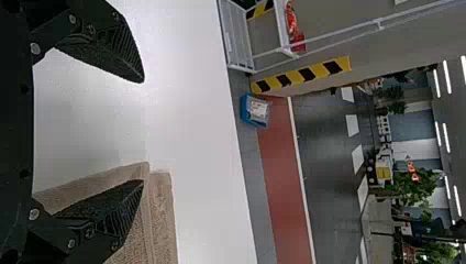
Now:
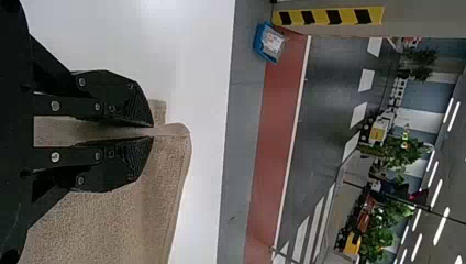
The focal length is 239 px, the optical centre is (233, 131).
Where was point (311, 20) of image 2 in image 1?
[287, 81]
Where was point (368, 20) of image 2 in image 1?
[339, 69]
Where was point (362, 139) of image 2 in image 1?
[371, 182]
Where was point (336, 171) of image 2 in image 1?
[359, 223]
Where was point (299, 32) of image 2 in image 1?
[279, 95]
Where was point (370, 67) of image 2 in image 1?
[351, 112]
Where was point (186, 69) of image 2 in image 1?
[190, 134]
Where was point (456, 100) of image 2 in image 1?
[441, 122]
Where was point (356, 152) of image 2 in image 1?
[371, 197]
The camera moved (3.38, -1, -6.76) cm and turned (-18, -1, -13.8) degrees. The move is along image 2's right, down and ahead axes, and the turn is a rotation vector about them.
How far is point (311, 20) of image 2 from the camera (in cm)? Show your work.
Match in image 1: (287, 81)
Lens distortion: small
Corrected for the turn = (287, 81) rotated by (18, 1, 13.8) degrees = (319, 12)
Parallax in x = 319 − 311 = 8 px, too small to triangulate
Depth ≈ 177.7 cm
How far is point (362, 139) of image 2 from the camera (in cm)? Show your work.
Match in image 1: (371, 182)
Lens distortion: small
Corrected for the turn = (371, 182) rotated by (18, 1, 13.8) degrees = (364, 138)
Parallax in x = 364 − 362 = 2 px, too small to triangulate
Depth ≈ 791.4 cm
